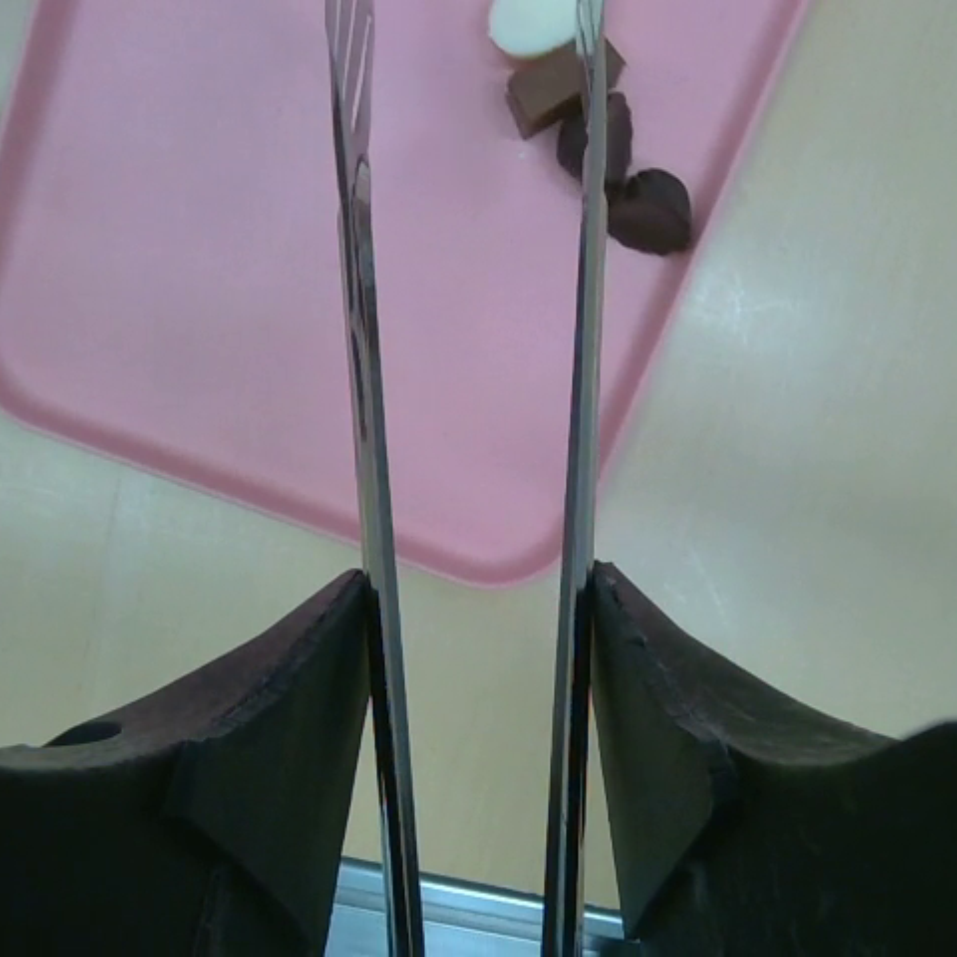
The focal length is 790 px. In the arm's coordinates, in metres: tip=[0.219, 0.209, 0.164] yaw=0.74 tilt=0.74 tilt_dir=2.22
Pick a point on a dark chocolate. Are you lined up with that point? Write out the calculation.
Dark chocolate: at (547, 88)
Spot straight below the gripper: (465, 485)
Error right in the image ≈ 0.027 m
Error up in the image ≈ 0.127 m
Image right, in the arm's axes = (cos(yaw), sin(yaw)) = (cos(0.74), sin(0.74)) = (0.738, 0.674)
Image up, in the arm's axes = (-sin(yaw), cos(yaw)) = (-0.674, 0.738)
Move = error right × image right + error up × image up = 0.027 × (0.738, 0.674) + 0.127 × (-0.674, 0.738) = (-0.066, 0.112) m
Target = tip + move = (0.219, 0.209) + (-0.066, 0.112) = (0.153, 0.321) m
Distance to move = √((-0.066)² + 0.112²) = 0.130 m
Lined up (within 0.02 m)? 0.130 ≥ 0.02, so no
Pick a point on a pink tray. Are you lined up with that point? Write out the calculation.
Pink tray: at (148, 300)
Spot straight below the gripper: (465, 485)
Error right in the image ≈ -0.106 m
Error up in the image ≈ 0.067 m
Image right, in the arm's axes = (cos(yaw), sin(yaw)) = (cos(0.74), sin(0.74)) = (0.738, 0.674)
Image up, in the arm's axes = (-sin(yaw), cos(yaw)) = (-0.674, 0.738)
Move = error right × image right + error up × image up = -0.106 × (0.738, 0.674) + 0.067 × (-0.674, 0.738) = (-0.123, -0.022) m
Target = tip + move = (0.219, 0.209) + (-0.123, -0.022) = (0.096, 0.187) m
Distance to move = √((-0.123)² + (-0.022)²) = 0.125 m
Lined up (within 0.02 m)? 0.125 ≥ 0.02, so no
